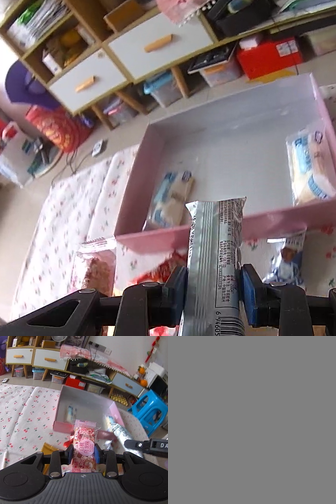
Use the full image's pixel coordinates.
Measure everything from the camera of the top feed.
the long silver snack bar @ (x=216, y=245) depth value ... 126 millimetres
lens-to-blue-white pack @ (x=285, y=260) distance ... 225 millimetres
the pink pack @ (x=95, y=268) camera range ... 203 millimetres
the pink box @ (x=253, y=220) vs the spot at pixel (x=36, y=89) nearer camera ... the pink box @ (x=253, y=220)
line length the long silver snack bar @ (x=216, y=245) to the pink pack @ (x=95, y=268) ... 115 millimetres
